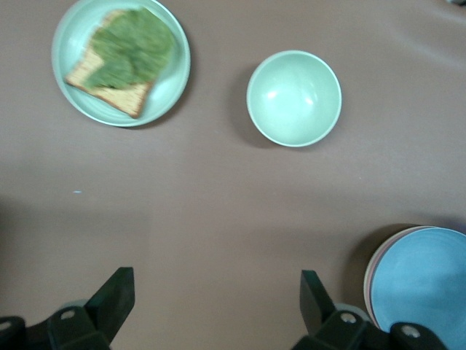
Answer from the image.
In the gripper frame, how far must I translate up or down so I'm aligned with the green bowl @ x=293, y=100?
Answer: Up: 0.159 metres
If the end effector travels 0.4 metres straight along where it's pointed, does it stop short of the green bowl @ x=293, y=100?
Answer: No
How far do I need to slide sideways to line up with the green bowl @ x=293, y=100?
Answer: Right: 0.102 metres
